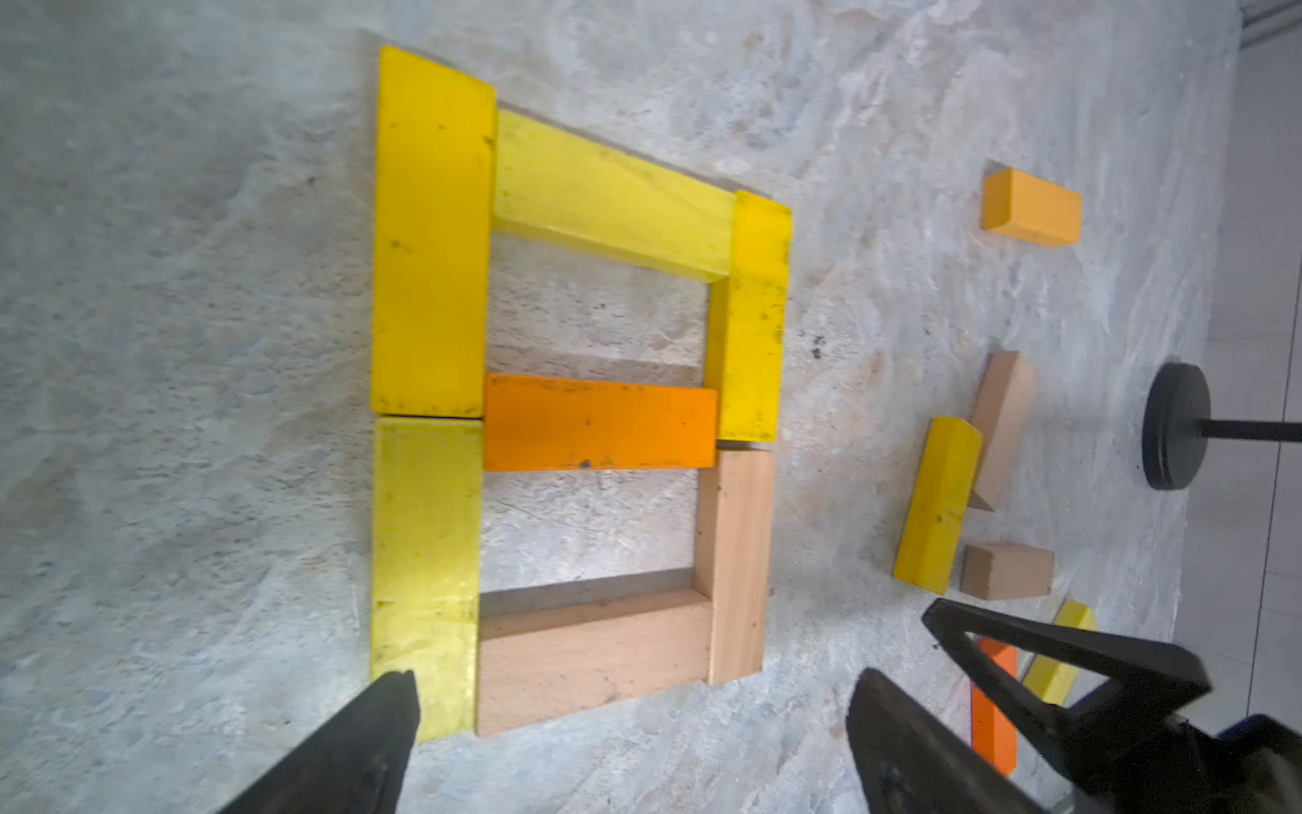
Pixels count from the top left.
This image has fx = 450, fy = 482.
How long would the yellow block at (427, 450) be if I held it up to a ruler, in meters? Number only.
0.086
